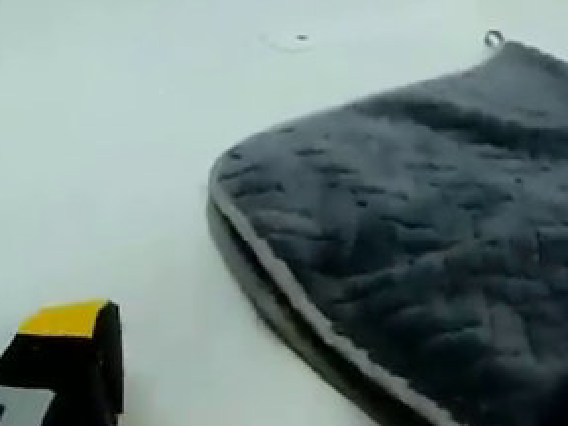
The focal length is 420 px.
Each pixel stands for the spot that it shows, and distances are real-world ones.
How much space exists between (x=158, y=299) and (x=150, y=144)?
0.371ft

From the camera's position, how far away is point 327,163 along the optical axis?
21.5cm

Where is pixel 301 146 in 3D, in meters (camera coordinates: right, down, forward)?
(0.010, -0.037, 0.229)

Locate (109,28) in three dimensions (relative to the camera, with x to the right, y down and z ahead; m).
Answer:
(-0.199, -0.187, 0.395)

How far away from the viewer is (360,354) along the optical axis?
0.457 feet

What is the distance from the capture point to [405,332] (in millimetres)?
139

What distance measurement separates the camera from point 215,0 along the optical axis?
0.467 m

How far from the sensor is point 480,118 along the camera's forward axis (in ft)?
0.800

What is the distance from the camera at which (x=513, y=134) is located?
0.774ft

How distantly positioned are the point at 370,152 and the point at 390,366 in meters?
0.127

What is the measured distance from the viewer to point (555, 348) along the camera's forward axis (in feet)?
0.402

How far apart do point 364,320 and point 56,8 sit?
54.8 centimetres

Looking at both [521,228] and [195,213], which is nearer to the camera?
[521,228]

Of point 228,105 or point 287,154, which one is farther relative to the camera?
point 228,105

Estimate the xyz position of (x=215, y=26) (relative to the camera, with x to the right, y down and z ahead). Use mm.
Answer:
(-77, -189, 399)

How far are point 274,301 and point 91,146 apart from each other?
159mm

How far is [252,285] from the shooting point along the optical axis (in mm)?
174

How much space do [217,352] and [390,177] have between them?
0.120m

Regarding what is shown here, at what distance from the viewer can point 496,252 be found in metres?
0.163

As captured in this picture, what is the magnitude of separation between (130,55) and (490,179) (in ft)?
1.024

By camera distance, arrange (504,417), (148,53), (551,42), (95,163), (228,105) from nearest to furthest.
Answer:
(504,417)
(95,163)
(228,105)
(148,53)
(551,42)

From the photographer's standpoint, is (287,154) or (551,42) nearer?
(287,154)

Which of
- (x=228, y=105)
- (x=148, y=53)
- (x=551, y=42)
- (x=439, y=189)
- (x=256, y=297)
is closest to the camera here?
(x=256, y=297)
